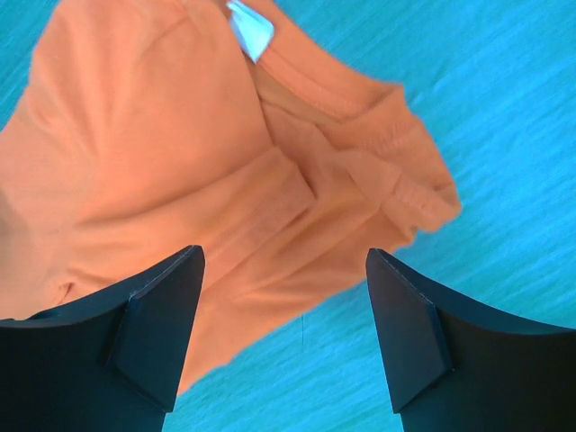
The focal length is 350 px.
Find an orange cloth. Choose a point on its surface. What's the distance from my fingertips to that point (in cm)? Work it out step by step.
Where the fingertips would meet: at (282, 258), depth ≈ 14.9 cm
Orange cloth: at (148, 143), depth ≈ 23.0 cm
Ahead = object depth - fingertip depth = 23.0 - 14.9 = 8.1 cm
Right of the fingertips ≈ -8.9 cm
Down from the fingertips ≈ -6.5 cm
Total distance = sqrt(ahead^2 + right^2 + down^2) = sqrt(8.1^2 + (-8.9)^2 + (-6.5)^2) = 13.7 cm
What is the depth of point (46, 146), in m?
0.253
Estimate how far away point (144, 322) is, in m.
0.091
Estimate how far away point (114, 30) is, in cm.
21.8
